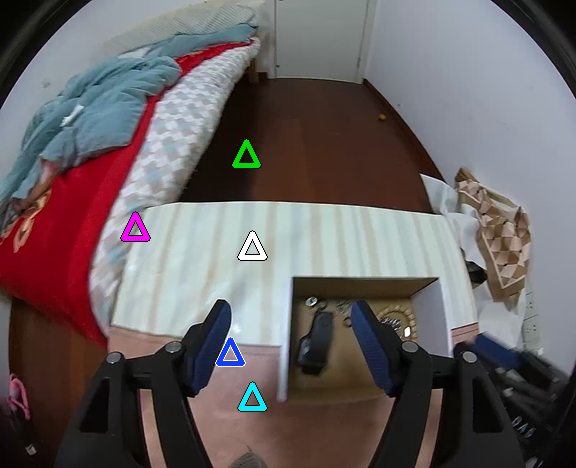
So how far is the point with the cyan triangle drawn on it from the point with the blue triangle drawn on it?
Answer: 6 cm.
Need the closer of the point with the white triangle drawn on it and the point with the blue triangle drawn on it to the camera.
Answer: The point with the blue triangle drawn on it.
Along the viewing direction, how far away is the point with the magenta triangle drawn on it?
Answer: 30 cm.
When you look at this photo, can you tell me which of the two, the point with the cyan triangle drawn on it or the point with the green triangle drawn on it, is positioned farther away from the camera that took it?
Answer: The point with the green triangle drawn on it.
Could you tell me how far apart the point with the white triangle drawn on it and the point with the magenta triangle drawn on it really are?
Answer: 21 cm.
